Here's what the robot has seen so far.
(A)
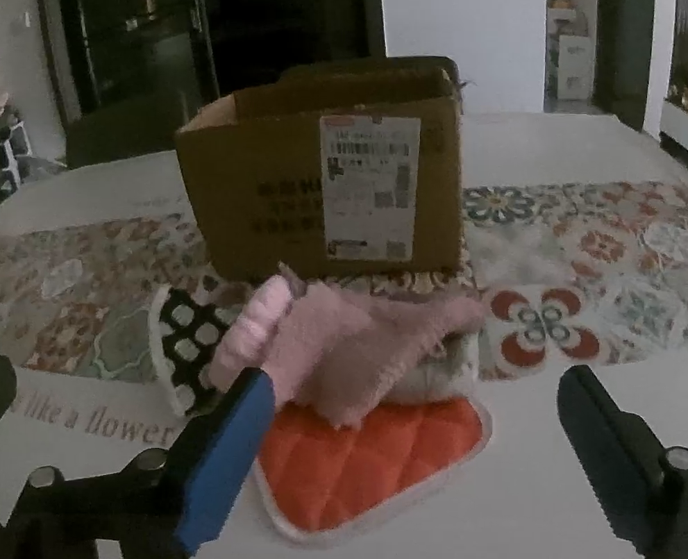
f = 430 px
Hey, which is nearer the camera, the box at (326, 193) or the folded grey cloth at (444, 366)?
The folded grey cloth.
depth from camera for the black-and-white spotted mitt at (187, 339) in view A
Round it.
Around 29 cm.
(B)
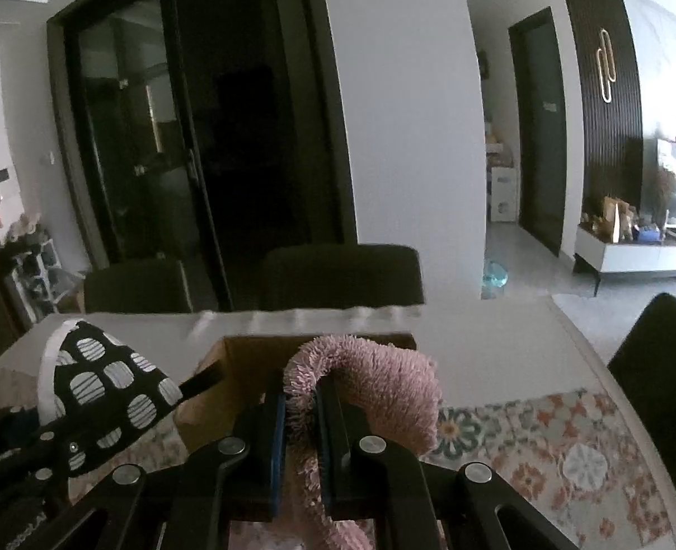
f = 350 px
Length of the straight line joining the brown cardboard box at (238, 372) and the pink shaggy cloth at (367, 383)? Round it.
Around 35 cm.
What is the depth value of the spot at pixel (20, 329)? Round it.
Around 159 cm.
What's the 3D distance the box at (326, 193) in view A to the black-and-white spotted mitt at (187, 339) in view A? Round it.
Around 16 cm.
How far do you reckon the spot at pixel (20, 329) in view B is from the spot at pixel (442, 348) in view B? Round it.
Around 255 cm.
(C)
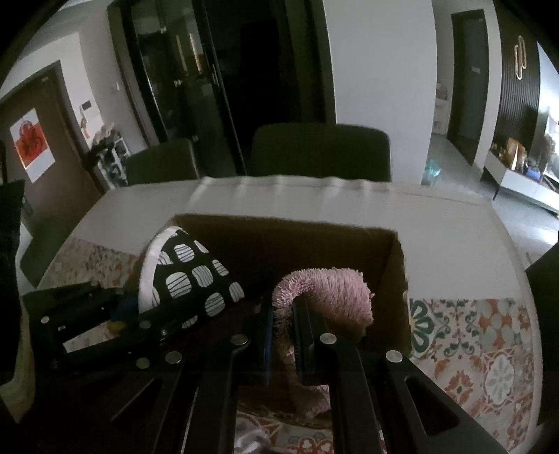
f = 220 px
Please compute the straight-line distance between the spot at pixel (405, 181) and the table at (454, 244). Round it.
Around 115 cm.
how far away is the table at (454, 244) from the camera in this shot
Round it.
Around 31 cm.
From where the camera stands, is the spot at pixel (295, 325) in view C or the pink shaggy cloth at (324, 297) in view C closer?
The spot at pixel (295, 325) in view C.
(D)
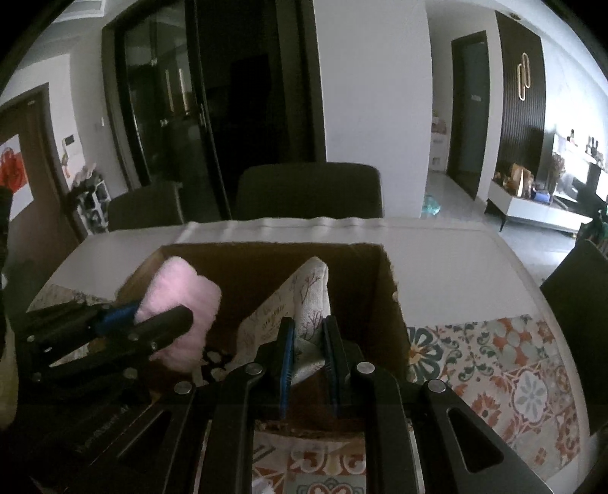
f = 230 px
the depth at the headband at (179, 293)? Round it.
Around 14 cm.
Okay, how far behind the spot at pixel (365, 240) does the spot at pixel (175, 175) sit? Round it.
Around 102 cm.
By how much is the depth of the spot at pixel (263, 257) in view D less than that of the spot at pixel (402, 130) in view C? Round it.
80 cm.
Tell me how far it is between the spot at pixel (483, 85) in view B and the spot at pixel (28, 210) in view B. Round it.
Around 441 cm.
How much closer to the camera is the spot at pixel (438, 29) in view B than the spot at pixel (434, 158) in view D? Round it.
166 cm.
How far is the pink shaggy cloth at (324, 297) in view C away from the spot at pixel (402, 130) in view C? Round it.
Around 131 cm.
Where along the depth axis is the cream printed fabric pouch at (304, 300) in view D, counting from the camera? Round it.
Around 13 cm.
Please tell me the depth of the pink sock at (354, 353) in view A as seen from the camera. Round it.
Around 26 cm.
